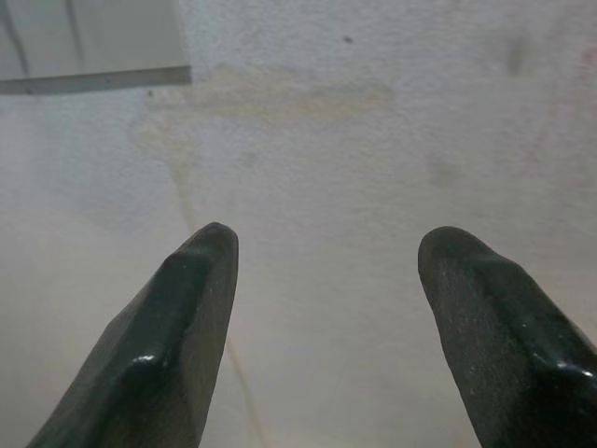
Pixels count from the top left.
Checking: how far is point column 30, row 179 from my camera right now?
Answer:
13.0 in
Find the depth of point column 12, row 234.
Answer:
15.0 in
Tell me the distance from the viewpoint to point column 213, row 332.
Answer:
2.9 in
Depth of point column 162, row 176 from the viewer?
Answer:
10.9 in
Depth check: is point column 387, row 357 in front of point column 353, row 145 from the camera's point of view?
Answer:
No
